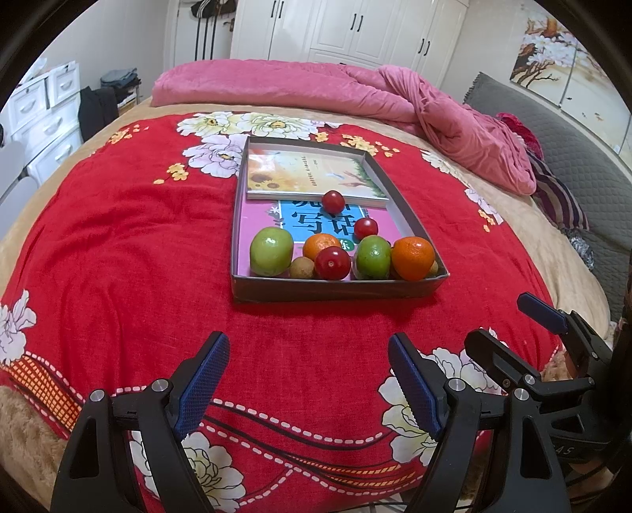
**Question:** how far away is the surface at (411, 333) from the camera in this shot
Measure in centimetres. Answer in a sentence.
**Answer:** The distance between the lens and the surface at (411, 333) is 22.6 cm.

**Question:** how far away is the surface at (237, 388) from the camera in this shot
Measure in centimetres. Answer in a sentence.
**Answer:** The distance between the lens and the surface at (237, 388) is 16.3 cm.

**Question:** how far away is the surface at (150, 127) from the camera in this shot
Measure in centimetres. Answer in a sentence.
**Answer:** The distance between the lens and the surface at (150, 127) is 38.2 cm.

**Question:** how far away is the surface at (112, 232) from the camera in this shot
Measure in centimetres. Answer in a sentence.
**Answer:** The distance between the lens and the surface at (112, 232) is 22.8 cm.

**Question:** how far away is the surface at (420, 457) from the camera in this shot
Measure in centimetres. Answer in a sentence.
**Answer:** The distance between the lens and the surface at (420, 457) is 15.6 cm.

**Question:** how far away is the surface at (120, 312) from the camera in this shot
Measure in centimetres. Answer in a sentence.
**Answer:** The distance between the lens and the surface at (120, 312) is 16.7 cm.

